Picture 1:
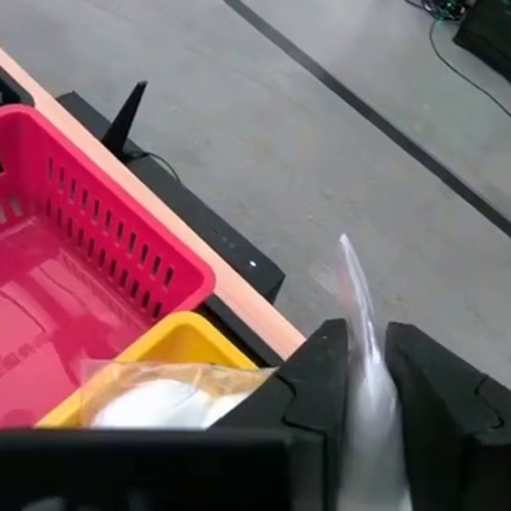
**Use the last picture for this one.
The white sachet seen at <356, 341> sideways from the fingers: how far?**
It comes to 0.3cm left.

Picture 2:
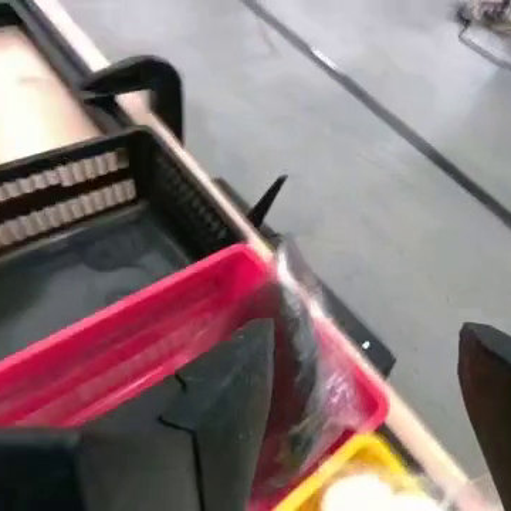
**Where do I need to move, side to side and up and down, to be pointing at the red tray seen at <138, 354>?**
It needs 10.3cm left and 7.1cm down.

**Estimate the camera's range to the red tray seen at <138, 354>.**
Close to 23.2cm.

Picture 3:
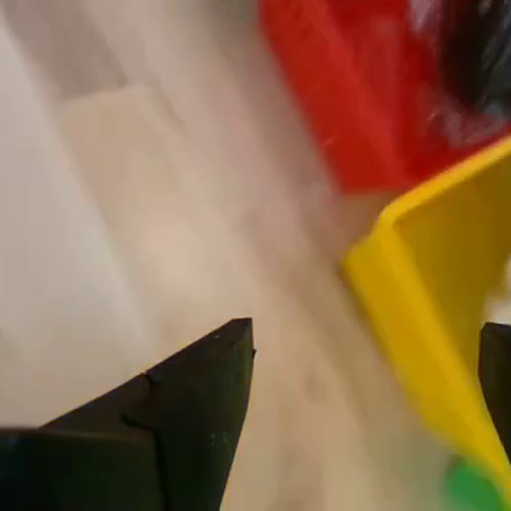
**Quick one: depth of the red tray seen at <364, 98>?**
Looks like 15.5cm.

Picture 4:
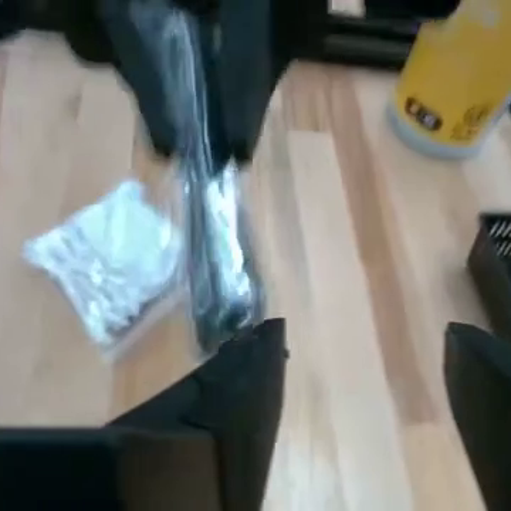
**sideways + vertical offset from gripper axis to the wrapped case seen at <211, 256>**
Shift 3.4cm left and 2.2cm up.

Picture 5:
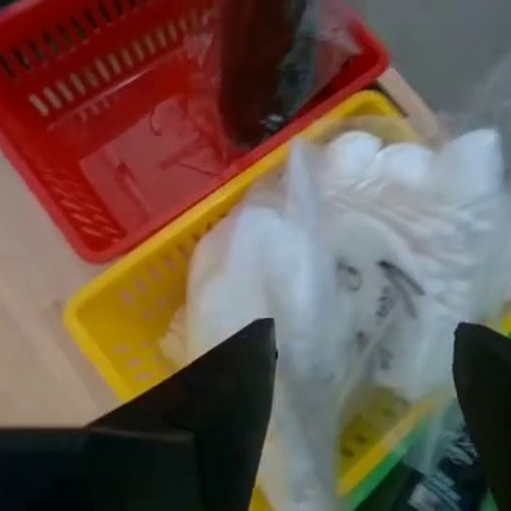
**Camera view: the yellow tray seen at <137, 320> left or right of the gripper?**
I'd say left.

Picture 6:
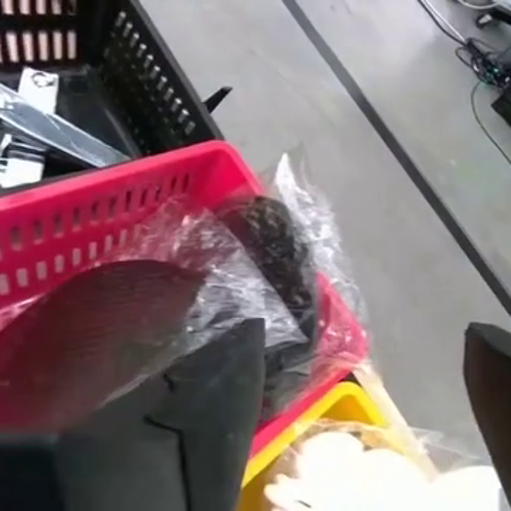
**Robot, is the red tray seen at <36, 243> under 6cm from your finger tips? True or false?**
false

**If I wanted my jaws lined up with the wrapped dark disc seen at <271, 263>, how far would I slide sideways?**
My estimate is 2.9cm left.

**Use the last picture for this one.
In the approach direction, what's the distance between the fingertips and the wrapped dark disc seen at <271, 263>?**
6.5cm more.

